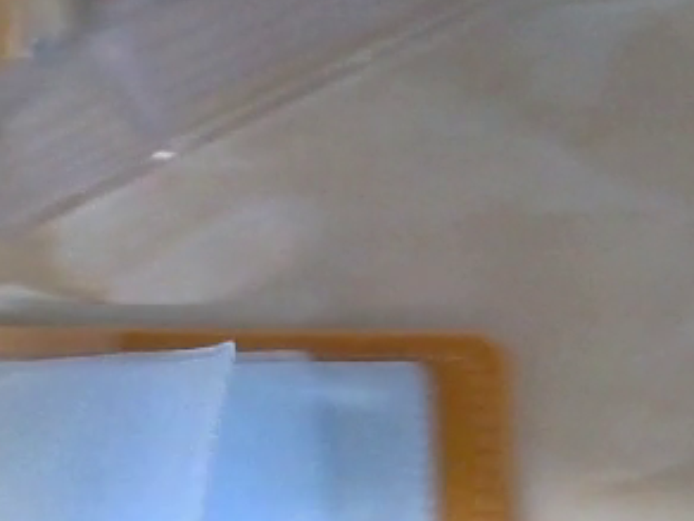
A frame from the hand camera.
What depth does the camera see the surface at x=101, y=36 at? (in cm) Around 9.1cm
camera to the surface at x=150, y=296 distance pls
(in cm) Around 14.3cm
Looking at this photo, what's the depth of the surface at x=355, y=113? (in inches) Around 5.3in
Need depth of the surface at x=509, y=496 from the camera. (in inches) Around 5.2in
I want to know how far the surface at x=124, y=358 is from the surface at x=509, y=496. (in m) Around 0.061m
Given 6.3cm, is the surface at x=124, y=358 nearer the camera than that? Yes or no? No
